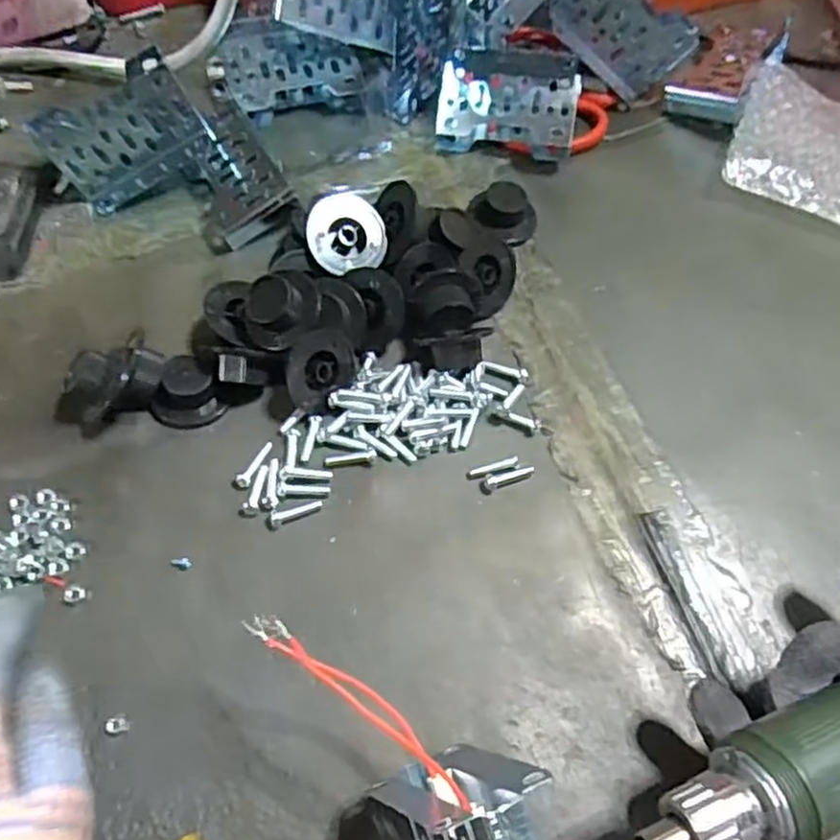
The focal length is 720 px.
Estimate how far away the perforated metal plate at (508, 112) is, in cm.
41.2
